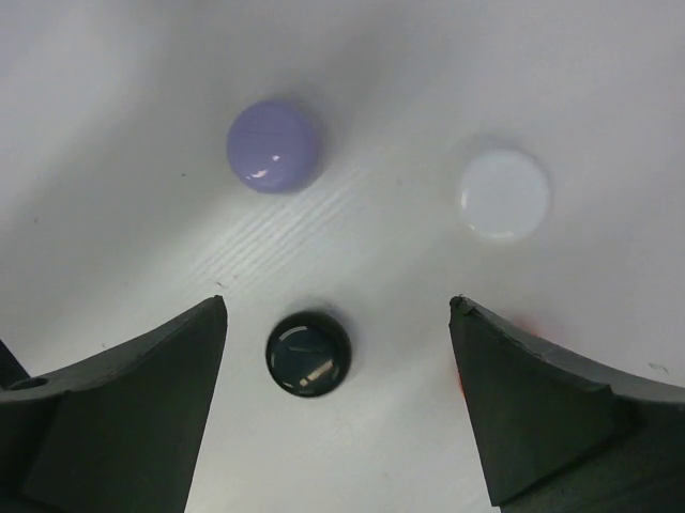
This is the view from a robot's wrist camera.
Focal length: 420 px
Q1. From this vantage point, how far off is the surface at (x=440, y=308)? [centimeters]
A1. Estimated at 23.0 centimeters.

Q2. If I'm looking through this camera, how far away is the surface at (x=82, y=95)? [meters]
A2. Somewhere near 0.254 meters.

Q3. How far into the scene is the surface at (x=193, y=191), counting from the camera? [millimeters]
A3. 248 millimeters from the camera.

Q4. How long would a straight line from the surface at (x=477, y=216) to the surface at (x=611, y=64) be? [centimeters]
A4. Best guess: 10.2 centimeters.

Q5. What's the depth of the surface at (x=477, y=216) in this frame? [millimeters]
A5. That's 207 millimeters.

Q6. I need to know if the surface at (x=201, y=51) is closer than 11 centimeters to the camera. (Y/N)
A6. N

